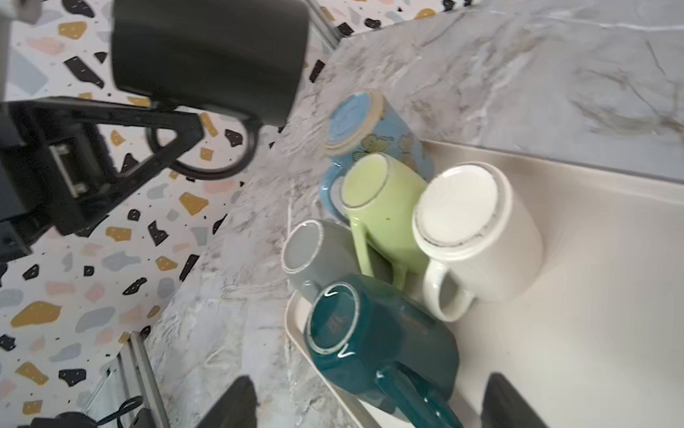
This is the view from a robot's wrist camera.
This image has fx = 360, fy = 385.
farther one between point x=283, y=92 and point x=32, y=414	Point x=32, y=414.
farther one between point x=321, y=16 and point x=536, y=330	Point x=321, y=16.
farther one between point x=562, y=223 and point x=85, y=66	Point x=85, y=66.
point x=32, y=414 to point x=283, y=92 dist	79.5 centimeters.
